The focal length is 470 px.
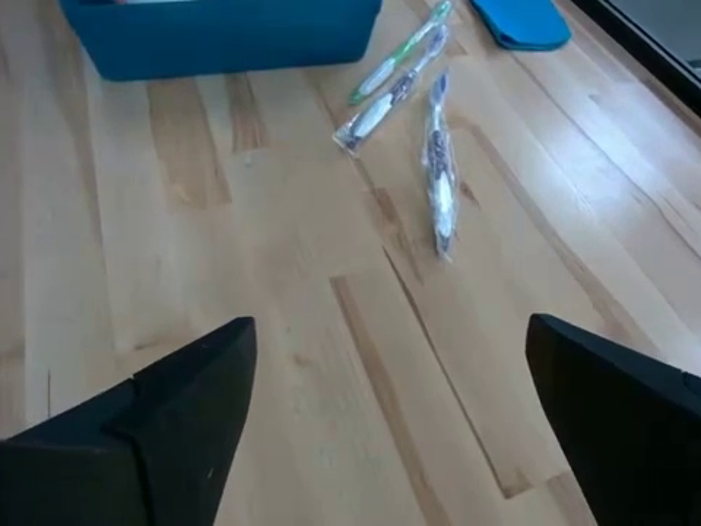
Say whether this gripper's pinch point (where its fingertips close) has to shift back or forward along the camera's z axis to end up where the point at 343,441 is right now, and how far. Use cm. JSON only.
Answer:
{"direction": "forward", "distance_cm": 14.5}

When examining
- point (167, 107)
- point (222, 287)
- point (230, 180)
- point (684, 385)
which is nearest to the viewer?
point (684, 385)

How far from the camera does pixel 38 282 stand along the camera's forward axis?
11.36 inches

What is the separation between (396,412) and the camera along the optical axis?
0.265 metres

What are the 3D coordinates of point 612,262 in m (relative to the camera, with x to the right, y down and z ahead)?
(0.190, -0.001, 0.340)

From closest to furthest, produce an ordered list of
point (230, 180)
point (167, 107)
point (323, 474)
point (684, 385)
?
1. point (684, 385)
2. point (323, 474)
3. point (230, 180)
4. point (167, 107)

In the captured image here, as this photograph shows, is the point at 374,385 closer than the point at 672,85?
Yes

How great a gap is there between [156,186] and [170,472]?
30.5 cm

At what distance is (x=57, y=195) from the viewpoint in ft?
1.069

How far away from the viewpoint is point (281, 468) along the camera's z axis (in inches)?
9.61

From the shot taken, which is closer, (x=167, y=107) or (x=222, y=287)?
(x=222, y=287)

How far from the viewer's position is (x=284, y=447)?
25.0cm

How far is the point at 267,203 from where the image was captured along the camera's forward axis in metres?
0.339

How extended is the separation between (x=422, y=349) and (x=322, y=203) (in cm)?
12.7

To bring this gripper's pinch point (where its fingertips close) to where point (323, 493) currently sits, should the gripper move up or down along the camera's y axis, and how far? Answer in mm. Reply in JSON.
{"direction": "down", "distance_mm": 98}

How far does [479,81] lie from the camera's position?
447 millimetres

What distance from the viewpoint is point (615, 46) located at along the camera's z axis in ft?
1.662

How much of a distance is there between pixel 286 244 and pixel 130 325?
0.107 m

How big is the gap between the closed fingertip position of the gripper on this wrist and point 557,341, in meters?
0.033

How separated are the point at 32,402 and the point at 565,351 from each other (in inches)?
10.52

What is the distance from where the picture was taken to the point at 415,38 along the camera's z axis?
0.466m

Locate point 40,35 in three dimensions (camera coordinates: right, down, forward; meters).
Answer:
(-0.273, -0.200, 0.419)

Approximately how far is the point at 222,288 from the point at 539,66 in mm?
384

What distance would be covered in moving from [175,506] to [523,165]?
377 millimetres

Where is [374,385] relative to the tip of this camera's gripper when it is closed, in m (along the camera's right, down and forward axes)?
(0.001, 0.052, 0.164)

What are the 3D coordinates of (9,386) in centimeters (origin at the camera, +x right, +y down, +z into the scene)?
(-18.0, 6.5, 25.4)

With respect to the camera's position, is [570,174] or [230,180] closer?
[230,180]
